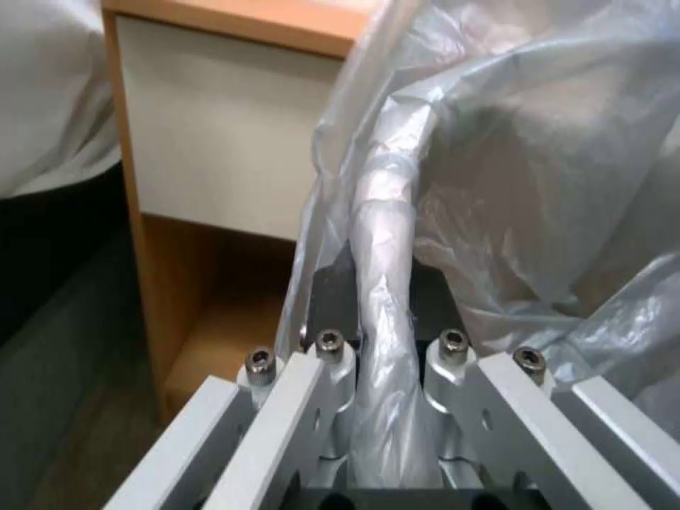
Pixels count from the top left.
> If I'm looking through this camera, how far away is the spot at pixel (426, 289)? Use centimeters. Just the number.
11.7
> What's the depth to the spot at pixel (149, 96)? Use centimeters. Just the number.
31.9
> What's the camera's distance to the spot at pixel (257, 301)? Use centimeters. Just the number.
62.4
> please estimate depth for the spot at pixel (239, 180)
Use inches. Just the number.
13.7
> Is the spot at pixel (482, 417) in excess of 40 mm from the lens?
yes
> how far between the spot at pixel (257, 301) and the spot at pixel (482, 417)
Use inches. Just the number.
22.6
